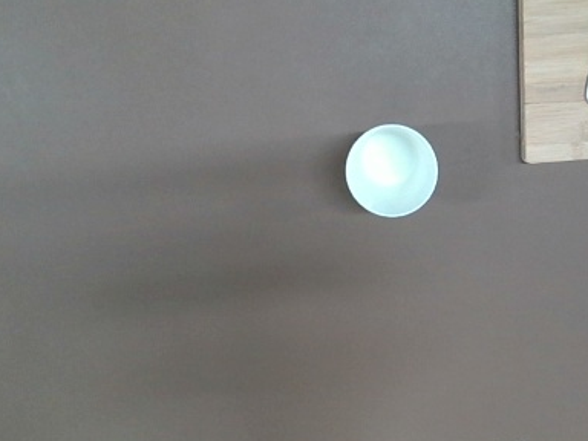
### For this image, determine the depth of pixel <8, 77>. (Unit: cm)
58.9 centimeters.

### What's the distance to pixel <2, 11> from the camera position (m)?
0.575 meters.

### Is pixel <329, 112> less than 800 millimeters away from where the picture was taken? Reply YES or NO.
YES.

